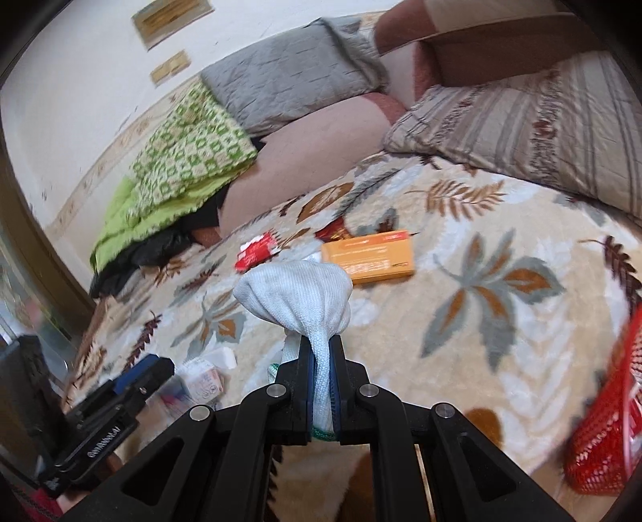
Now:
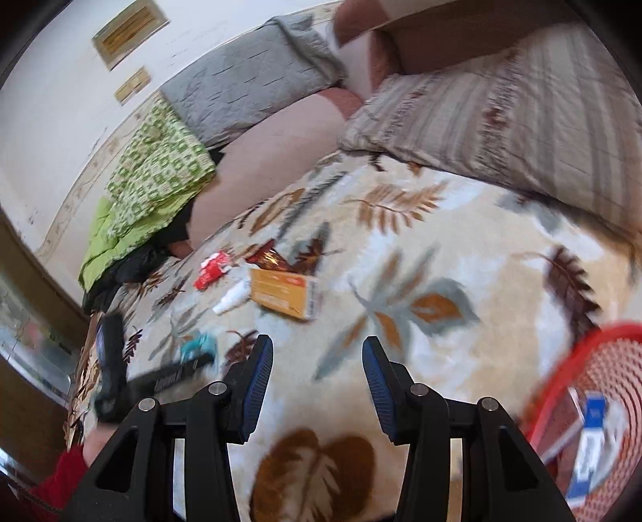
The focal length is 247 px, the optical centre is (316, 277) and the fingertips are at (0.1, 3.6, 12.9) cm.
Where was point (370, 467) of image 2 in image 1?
[499, 441]
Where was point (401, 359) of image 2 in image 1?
[509, 327]
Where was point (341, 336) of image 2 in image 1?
[442, 310]
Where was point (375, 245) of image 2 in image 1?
[453, 229]
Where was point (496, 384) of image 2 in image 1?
[588, 344]
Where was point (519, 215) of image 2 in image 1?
[573, 211]
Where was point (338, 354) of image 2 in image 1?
[444, 328]
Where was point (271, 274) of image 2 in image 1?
[358, 240]
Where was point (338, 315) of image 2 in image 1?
[432, 291]
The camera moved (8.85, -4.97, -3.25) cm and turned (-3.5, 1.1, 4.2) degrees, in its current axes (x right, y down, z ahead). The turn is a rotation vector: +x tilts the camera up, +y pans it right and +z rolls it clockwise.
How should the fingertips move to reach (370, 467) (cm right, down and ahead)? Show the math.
Match in image 1: (499, 441)
Lens distortion: too large to triangulate
Estimated depth ~ 14.5 cm
Right of the camera ~ 4.2 cm
Down from the camera ~ 14.6 cm
From the fingertips = (right, down, depth) - fingertips = (4.2, 14.6, 14.5) - (0.1, 3.6, 12.9) = (4.1, 11.0, 1.6) cm
Between the fingers? no
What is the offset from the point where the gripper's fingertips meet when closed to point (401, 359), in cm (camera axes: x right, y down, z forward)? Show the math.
Match in image 1: (509, 327)
Lens distortion: too large to triangulate
Estimated depth ~ 19.2 cm
Right of the camera ~ 7.2 cm
Down from the camera ~ 7.0 cm
From the fingertips = (right, down, depth) - fingertips = (7.2, 7.0, 19.2) - (0.1, 3.6, 12.9) = (7.1, 3.4, 6.3) cm
Between the fingers? no
